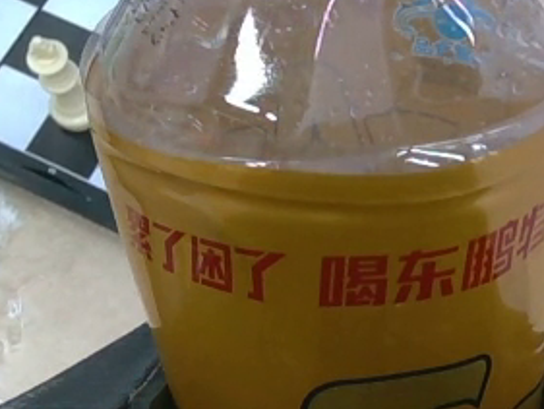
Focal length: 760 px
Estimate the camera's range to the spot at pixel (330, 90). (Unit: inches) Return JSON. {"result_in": 3}
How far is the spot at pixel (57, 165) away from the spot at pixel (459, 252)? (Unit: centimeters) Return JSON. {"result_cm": 33}
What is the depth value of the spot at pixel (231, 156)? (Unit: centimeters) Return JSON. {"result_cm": 7}
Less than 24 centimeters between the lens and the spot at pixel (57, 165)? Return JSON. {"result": false}
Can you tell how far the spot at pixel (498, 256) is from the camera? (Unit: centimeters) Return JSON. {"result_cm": 7}
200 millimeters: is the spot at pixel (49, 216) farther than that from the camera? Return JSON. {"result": true}
